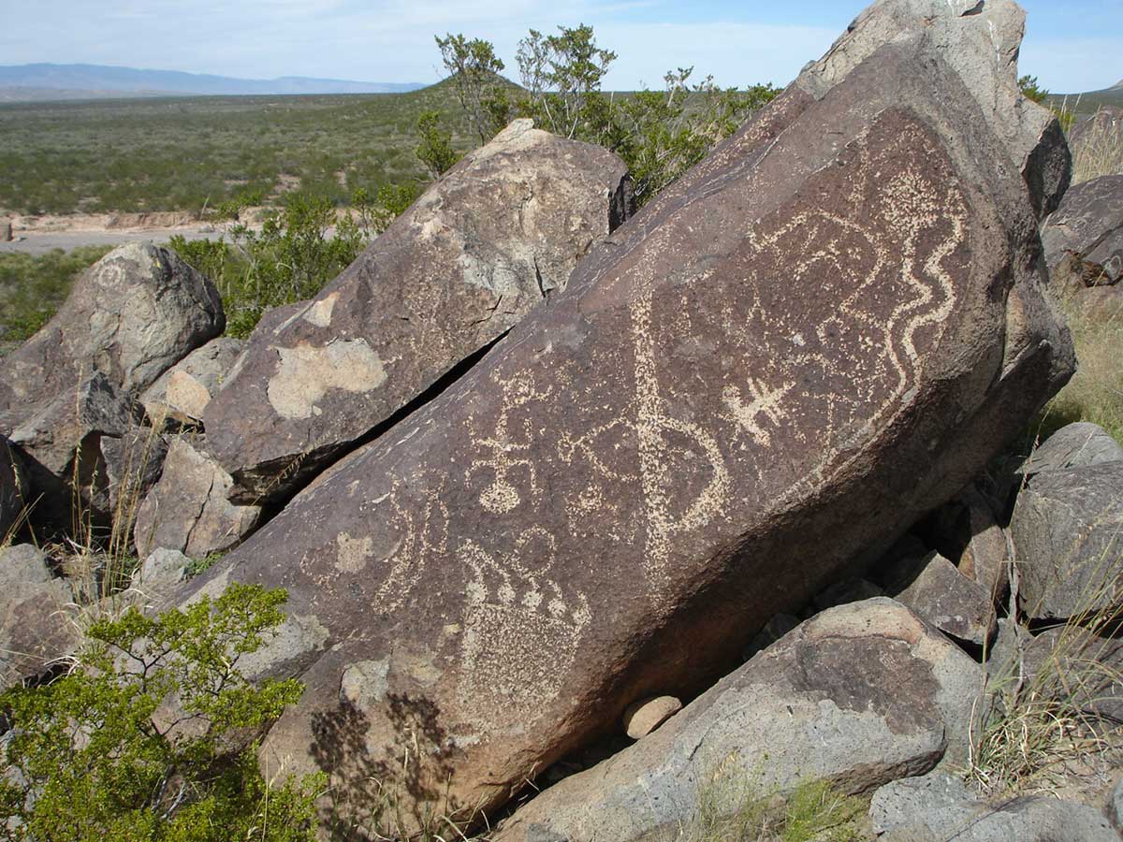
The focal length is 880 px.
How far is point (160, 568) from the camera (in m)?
4.426
